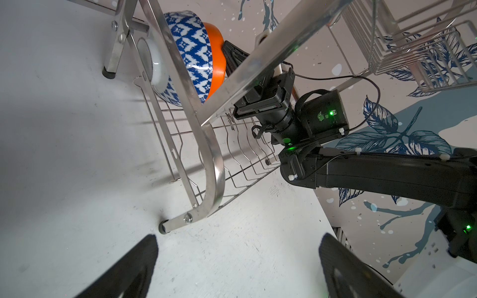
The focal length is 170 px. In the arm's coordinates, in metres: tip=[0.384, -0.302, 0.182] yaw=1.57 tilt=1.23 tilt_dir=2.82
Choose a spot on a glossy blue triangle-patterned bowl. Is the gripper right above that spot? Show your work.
Glossy blue triangle-patterned bowl: pixel (190, 51)
Spot straight below the gripper: (137, 262)
Offset right in the image ≈ -0.047 m (measured parallel to the ground, though from here the point appears right of the landing spot)
Offset up in the image ≈ 0.172 m
Image right, in the arm's axes = (cos(yaw), sin(yaw)) = (cos(1.57), sin(1.57)) = (0.001, 1.000)
Image up, in the arm's axes = (-sin(yaw), cos(yaw)) = (-1.000, 0.001)
Move = offset right × image right + offset up × image up = -0.047 × (0.001, 1.000) + 0.172 × (-1.000, 0.001) = (-0.172, -0.047) m
Target = tip + move = (0.384, -0.302) + (-0.172, -0.047) = (0.212, -0.349) m
Distance to move = √((-0.172)² + (-0.047)²) = 0.178 m
Lined up (within 0.02 m)? 0.178 ≥ 0.02, so no
